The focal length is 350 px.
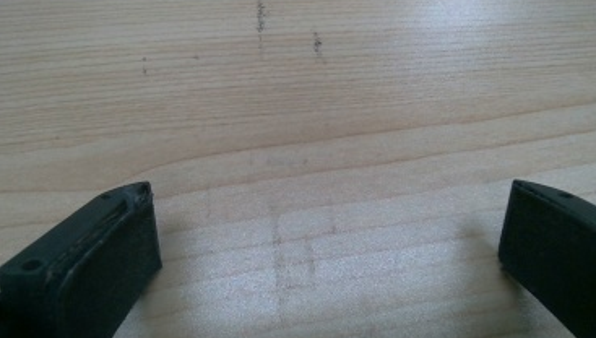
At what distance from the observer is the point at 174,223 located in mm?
96

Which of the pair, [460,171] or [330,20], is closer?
[460,171]

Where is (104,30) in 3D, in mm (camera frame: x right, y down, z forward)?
(-70, -51, 126)

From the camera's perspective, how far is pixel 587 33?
133mm

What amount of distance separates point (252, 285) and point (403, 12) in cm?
11.3

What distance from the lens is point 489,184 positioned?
10.5cm

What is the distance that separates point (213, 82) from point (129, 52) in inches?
1.32

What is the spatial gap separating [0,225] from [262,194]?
0.072 meters

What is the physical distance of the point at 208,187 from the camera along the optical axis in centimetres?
10.1

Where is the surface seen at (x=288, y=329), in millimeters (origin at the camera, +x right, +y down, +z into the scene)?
(-2, 39, 86)

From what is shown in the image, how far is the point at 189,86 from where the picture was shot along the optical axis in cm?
11.6

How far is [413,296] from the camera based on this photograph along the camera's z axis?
90 mm

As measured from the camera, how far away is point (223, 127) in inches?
4.30

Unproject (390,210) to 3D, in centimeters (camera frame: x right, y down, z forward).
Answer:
(2.6, 1.2, 10.0)

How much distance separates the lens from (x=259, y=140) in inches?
4.24

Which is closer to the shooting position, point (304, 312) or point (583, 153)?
point (304, 312)

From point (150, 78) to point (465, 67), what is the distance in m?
0.108

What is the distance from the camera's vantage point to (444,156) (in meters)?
0.108

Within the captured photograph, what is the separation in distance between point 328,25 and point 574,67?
0.087 metres

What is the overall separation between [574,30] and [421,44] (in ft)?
0.195

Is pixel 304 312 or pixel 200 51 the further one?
pixel 200 51
